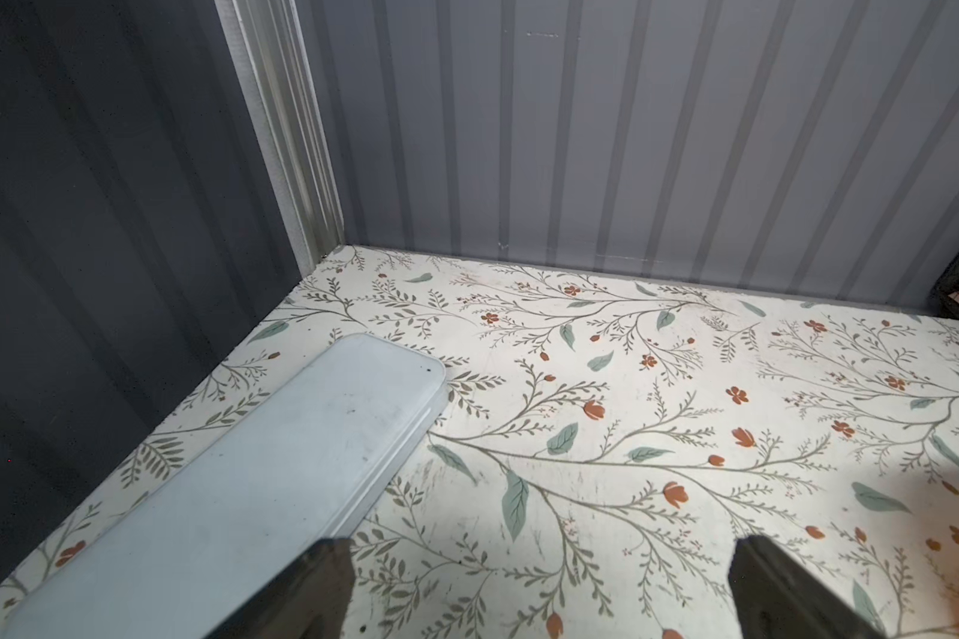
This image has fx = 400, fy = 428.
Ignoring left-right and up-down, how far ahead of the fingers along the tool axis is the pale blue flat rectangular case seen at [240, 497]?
7.8 centimeters
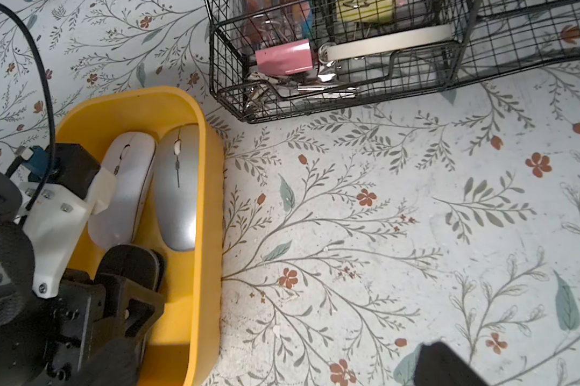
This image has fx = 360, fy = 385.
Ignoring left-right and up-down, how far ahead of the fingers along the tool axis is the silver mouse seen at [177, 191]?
21.6 centimeters
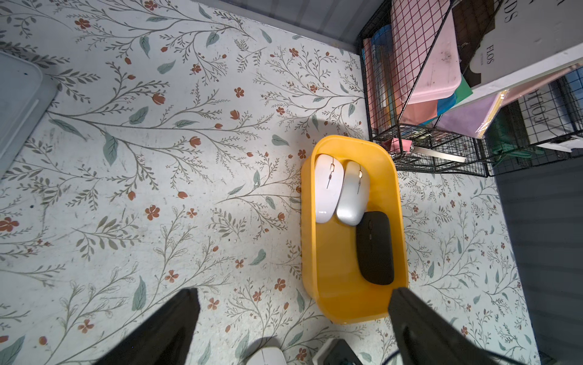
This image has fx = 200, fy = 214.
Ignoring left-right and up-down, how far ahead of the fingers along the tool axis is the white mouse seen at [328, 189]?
22.1 centimeters
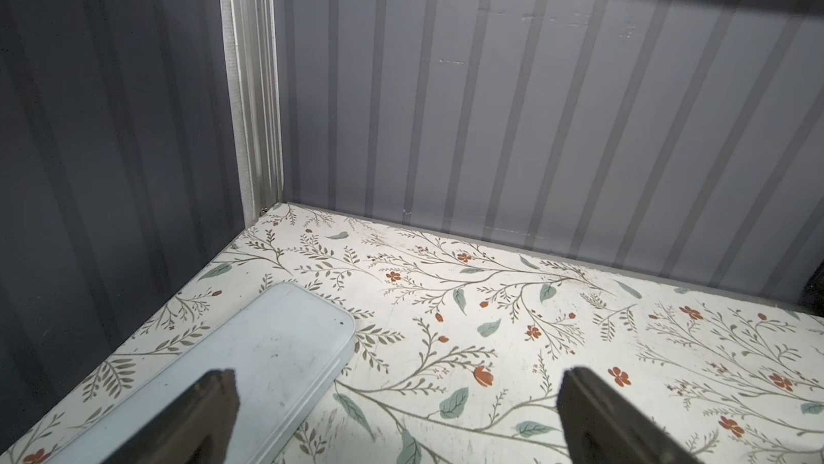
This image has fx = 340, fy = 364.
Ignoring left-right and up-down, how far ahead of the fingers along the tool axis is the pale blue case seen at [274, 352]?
10.6 centimeters
